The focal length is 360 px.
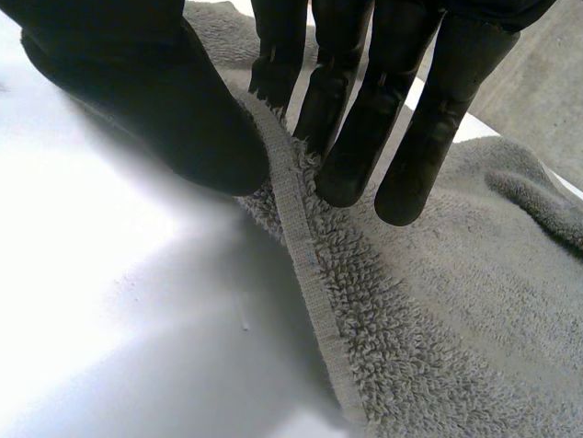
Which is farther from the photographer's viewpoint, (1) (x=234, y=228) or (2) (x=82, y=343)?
(1) (x=234, y=228)

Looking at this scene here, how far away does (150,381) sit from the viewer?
0.398ft

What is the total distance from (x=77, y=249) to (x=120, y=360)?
4.9 centimetres

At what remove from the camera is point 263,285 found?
0.16m

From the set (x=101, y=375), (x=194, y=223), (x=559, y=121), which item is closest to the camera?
(x=101, y=375)

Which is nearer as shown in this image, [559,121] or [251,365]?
[251,365]

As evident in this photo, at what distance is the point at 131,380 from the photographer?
0.392 feet

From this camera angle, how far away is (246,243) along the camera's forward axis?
0.17m

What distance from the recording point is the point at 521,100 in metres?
0.58

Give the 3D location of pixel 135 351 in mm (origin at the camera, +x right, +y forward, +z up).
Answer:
(-54, 126, -46)

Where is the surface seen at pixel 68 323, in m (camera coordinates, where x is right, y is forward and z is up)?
(-0.077, 0.124, -0.036)

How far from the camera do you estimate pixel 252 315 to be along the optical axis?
0.15 metres

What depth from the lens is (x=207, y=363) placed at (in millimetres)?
131

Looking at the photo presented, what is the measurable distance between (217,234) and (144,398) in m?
0.07

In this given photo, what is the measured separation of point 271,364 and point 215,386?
0.02 m

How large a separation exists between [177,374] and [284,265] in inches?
2.60

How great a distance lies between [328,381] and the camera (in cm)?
14.1
